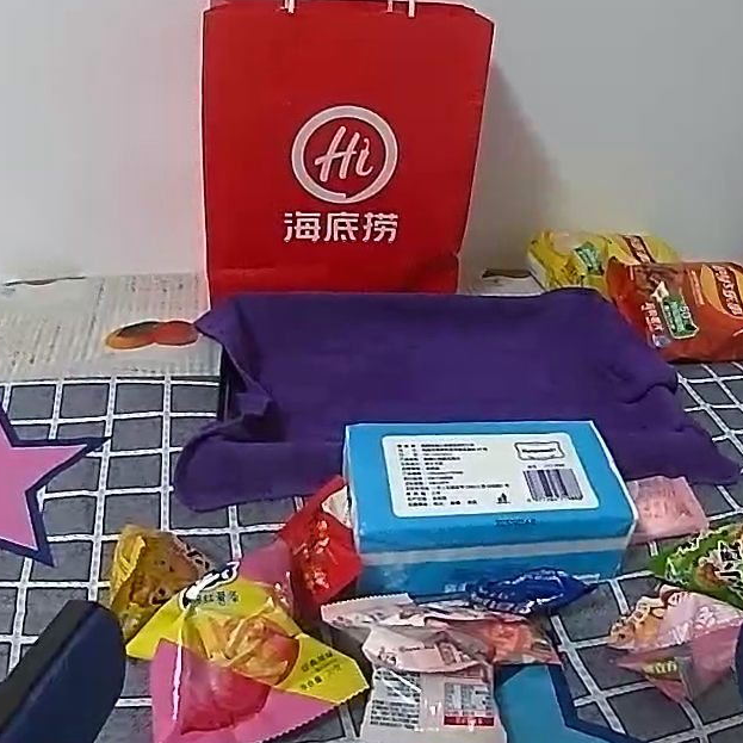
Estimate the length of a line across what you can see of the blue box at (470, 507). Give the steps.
Actual span ~ 15.4 cm
Edges: (353, 510), (632, 505)
Apparent span = sqrt((632 - 353)**2 + (510 - 505)**2) = 279 px
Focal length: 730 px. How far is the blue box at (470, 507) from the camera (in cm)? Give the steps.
Depth = focal length * actual span / apparent span = 730 * 15.4 / 279 = 40.3 cm
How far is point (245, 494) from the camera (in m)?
0.439
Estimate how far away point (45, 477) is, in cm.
43.5
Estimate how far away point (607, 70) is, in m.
0.693
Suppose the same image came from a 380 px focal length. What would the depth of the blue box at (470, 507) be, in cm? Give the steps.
Depth = focal length * actual span / apparent span = 380 * 15.4 / 279 = 21.0 cm
